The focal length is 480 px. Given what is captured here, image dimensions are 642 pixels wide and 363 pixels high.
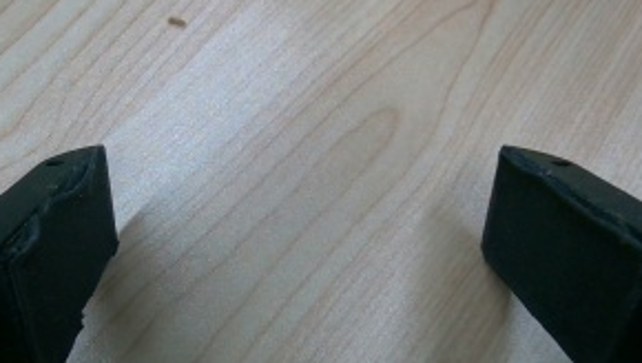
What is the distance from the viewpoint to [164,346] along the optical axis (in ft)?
0.299

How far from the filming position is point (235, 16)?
0.418 ft

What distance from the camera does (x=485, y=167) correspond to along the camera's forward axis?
0.381 feet

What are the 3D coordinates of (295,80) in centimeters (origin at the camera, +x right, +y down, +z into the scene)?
(-0.7, -2.5, 12.1)

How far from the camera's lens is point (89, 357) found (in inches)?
3.48

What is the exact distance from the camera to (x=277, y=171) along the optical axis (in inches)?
4.32

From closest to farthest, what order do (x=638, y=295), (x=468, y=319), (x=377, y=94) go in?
(x=638, y=295) < (x=468, y=319) < (x=377, y=94)

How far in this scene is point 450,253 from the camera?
0.348 ft

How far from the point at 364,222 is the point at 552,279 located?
3.8 cm

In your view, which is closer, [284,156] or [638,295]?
[638,295]

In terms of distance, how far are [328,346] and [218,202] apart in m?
0.038

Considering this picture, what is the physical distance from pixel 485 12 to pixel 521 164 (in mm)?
65

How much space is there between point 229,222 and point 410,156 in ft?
0.147

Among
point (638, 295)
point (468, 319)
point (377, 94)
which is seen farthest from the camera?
point (377, 94)

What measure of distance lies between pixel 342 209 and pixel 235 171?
0.025 meters

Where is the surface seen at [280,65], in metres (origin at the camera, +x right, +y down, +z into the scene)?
(-0.011, -0.030, 0.122)

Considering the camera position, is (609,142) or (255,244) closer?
(255,244)

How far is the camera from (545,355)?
99 millimetres

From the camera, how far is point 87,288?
77 millimetres

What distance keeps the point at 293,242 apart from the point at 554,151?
6.6 cm

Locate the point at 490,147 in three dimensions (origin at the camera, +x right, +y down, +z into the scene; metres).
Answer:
(0.040, -0.008, 0.119)

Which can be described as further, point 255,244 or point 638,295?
point 255,244

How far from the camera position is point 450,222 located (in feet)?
0.358
